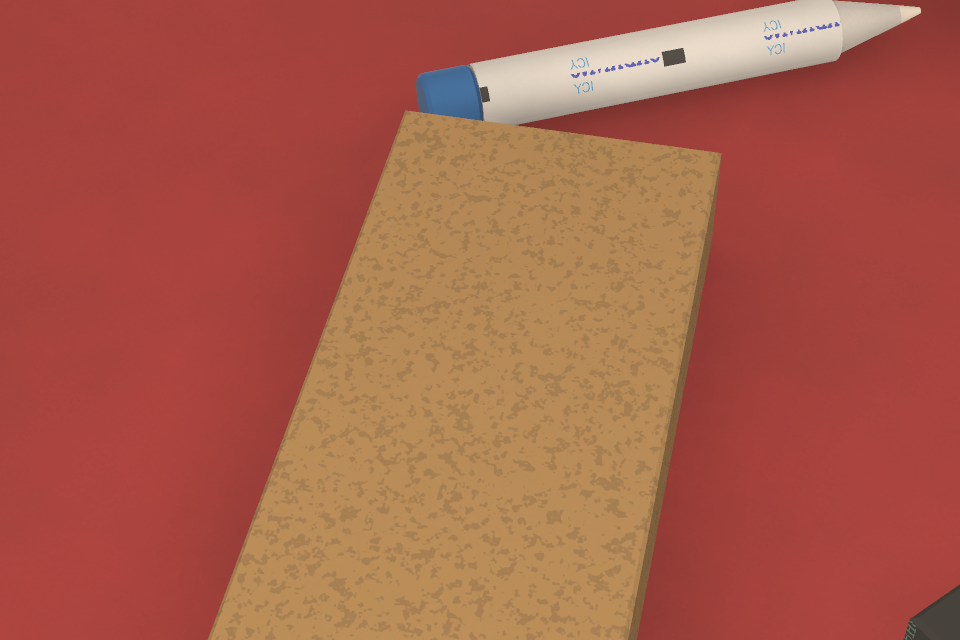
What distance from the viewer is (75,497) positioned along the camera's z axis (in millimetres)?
369

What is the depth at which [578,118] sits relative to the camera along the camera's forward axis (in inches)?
17.48

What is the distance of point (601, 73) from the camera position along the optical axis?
43.4 centimetres

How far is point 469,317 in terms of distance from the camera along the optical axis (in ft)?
1.178

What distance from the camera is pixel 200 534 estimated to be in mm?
362

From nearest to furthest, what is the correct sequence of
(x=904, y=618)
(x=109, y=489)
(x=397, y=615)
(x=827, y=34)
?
1. (x=397, y=615)
2. (x=904, y=618)
3. (x=109, y=489)
4. (x=827, y=34)

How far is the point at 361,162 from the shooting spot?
43.5 centimetres

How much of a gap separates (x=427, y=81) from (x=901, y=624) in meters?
0.174

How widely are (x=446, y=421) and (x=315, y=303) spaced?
0.074m

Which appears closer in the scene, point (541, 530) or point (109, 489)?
point (541, 530)

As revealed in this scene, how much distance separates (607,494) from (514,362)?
0.037 metres

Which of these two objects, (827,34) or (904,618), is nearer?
(904,618)

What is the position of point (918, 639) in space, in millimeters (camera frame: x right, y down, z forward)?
(65, 47, 257)

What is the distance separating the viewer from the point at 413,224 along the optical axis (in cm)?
37.7

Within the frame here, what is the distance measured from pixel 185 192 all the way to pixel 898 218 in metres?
0.173

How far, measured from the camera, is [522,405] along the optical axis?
1.127ft

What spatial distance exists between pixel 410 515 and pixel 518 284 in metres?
0.062

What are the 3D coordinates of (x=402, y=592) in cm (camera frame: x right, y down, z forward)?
(-1.4, 4.9, 31.6)

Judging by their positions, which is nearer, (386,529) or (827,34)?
(386,529)

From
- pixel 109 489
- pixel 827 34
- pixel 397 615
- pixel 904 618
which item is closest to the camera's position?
pixel 397 615

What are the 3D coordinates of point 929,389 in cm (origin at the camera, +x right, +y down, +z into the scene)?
(9.9, 1.5, 38.3)

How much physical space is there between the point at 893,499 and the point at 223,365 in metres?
0.149

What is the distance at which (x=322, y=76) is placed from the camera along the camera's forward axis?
1.499 feet
